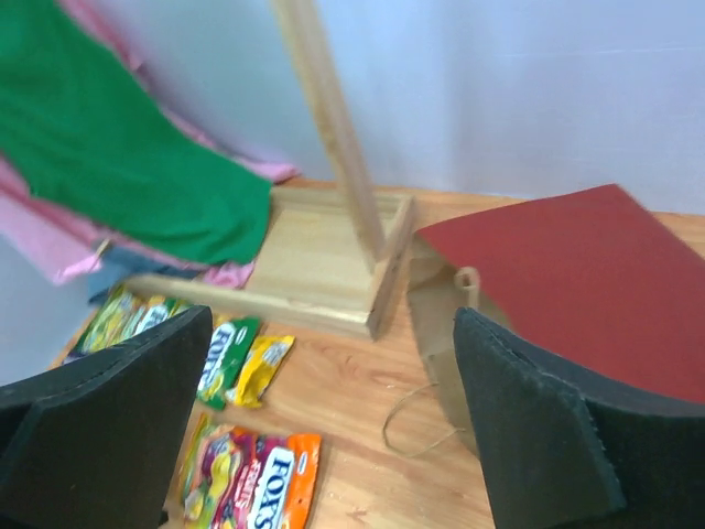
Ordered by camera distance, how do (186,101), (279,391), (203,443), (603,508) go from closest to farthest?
(603,508) < (203,443) < (279,391) < (186,101)

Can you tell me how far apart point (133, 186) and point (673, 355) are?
687 millimetres

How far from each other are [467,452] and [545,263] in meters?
0.22

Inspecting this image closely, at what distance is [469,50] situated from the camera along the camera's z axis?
1.707ft

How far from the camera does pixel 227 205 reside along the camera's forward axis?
0.74 metres

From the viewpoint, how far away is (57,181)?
53.5cm

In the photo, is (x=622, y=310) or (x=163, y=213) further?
(x=163, y=213)

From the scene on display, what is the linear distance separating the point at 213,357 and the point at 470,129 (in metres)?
0.49

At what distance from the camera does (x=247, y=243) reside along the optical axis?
0.73 meters

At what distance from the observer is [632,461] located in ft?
0.18

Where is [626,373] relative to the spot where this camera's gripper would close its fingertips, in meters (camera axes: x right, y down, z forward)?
(0.225, 0.068, 0.185)

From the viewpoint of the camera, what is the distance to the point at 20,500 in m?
0.07

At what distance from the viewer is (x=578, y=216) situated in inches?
18.06

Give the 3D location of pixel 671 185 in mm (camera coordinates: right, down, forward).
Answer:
(428, -101, 562)

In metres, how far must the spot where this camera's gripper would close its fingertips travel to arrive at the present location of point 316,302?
0.50

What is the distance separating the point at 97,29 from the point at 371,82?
0.46 m

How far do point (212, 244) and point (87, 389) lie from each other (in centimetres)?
64.9

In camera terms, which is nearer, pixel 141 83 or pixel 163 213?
pixel 163 213

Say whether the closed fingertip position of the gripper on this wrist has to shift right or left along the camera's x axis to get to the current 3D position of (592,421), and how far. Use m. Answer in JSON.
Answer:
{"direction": "right", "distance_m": 0.044}

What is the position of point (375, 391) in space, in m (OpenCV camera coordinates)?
(0.033, 0.165, 0.542)

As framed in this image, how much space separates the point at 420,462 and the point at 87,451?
46.1 cm

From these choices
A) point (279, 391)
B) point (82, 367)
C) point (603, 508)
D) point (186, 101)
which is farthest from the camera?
point (186, 101)

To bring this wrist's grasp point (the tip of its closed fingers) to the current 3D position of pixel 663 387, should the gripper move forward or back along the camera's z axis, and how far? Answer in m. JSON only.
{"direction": "forward", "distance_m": 0.175}

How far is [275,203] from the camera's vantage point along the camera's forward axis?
2.594 ft

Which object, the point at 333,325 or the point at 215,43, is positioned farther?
the point at 215,43

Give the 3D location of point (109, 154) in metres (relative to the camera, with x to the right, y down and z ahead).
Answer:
(-0.360, -0.160, 0.637)

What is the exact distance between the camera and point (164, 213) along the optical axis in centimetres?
67.1
